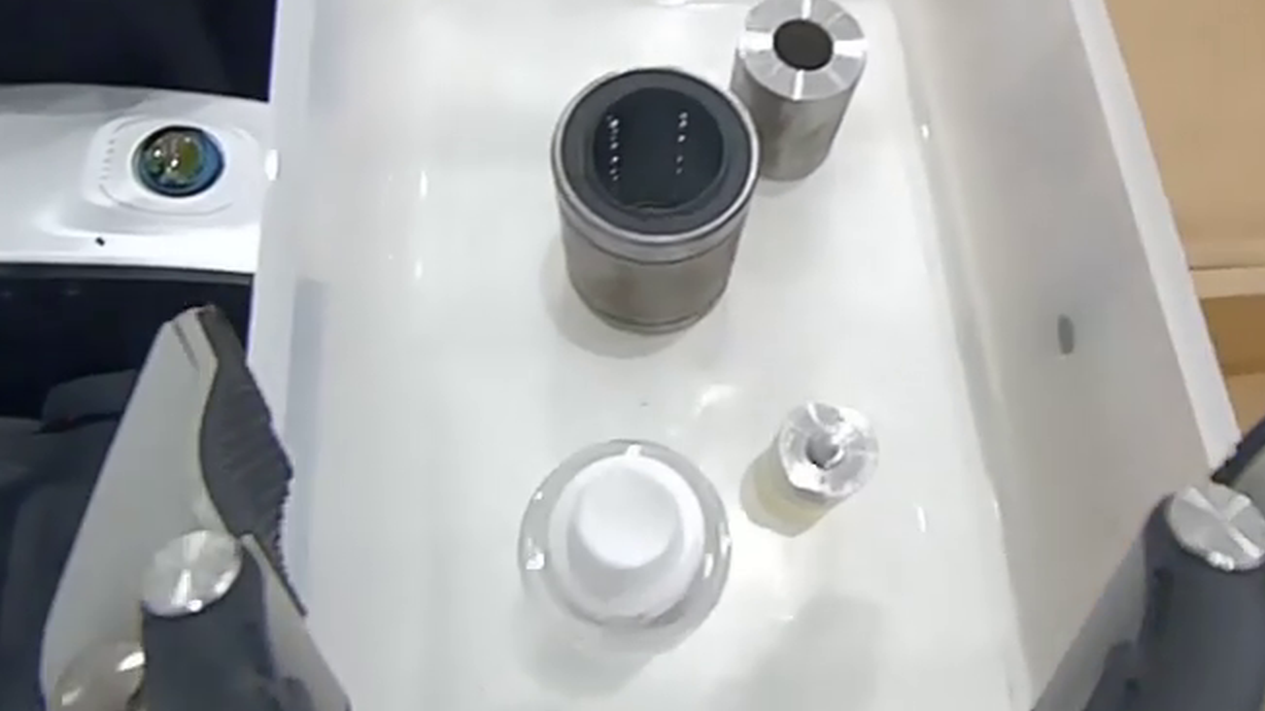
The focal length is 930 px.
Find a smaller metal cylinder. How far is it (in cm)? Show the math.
Position in the image: (797, 80)
Edge pixels: (734, 59), (847, 109)
Apparent span = sqrt((847 - 734)**2 + (109 - 59)**2) = 124 px
Actual span ~ 3.5 cm
Depth = focal length * actual span / apparent span = 930 * 3.5 / 124 = 26.2 cm
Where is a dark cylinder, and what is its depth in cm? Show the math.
Position in the image: (657, 214)
Edge pixels: (558, 200), (751, 200)
Apparent span = 751 - 558 = 193 px
Actual span ~ 4.6 cm
Depth = focal length * actual span / apparent span = 930 * 4.6 / 193 = 22.2 cm
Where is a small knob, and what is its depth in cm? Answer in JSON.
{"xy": [819, 455], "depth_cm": 22.7}
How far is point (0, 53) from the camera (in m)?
0.540
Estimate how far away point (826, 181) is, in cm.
31.0
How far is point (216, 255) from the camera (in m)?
0.526
